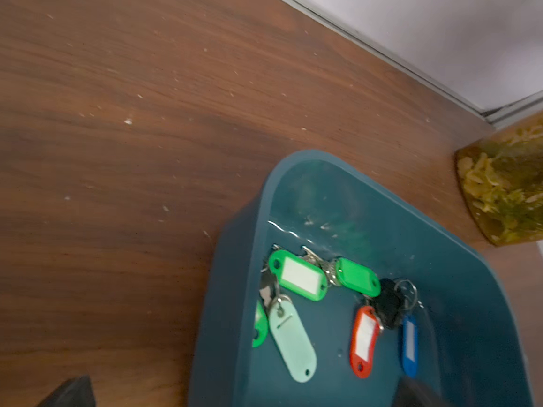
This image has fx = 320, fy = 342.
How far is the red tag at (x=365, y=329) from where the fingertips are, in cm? 17.5 cm
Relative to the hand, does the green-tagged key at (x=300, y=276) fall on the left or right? Right
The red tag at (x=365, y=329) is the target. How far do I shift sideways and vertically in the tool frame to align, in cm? 9.6 cm to the right and 9.7 cm down
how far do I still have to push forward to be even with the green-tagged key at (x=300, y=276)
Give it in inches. 4.3 in
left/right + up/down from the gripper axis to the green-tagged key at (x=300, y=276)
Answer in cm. 4.3 cm to the right and 5.1 cm down
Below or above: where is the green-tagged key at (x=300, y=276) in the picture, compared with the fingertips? Above
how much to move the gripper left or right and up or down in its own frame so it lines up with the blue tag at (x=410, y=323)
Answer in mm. 146 mm to the right and 116 mm down
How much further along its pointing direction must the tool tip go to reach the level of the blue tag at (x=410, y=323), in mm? 133 mm
